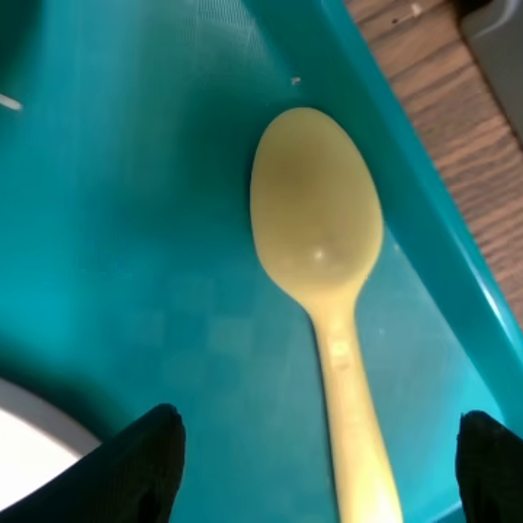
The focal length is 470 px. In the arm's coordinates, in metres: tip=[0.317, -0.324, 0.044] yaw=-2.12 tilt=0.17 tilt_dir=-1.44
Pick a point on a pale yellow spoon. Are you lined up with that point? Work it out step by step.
Pale yellow spoon: pixel (315, 212)
Where the gripper would land: (298, 322)
Error right in the image ≈ 0.004 m
Error up in the image ≈ 0.035 m
Image right, in the arm's axes = (cos(yaw), sin(yaw)) = (cos(-2.12), sin(-2.12)) = (-0.522, -0.853)
Image up, in the arm's axes = (-sin(yaw), cos(yaw)) = (0.853, -0.522)
Move = error right × image right + error up × image up = 0.004 × (-0.522, -0.853) + 0.035 × (0.853, -0.522) = (0.028, -0.022) m
Goal = tip + move = (0.317, -0.324) + (0.028, -0.022) = (0.345, -0.346) m
Length of the move = √(0.028² + (-0.022)²) = 0.036 m
Lined up (within 0.02 m)? 0.036 ≥ 0.02, so no
